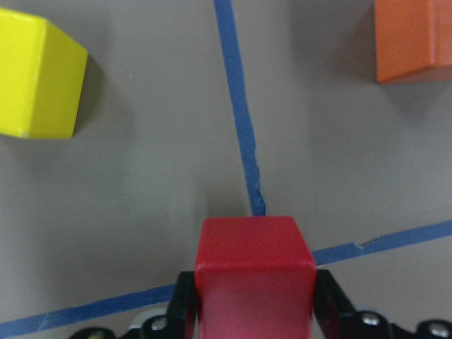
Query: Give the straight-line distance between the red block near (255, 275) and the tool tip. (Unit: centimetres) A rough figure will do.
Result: 3
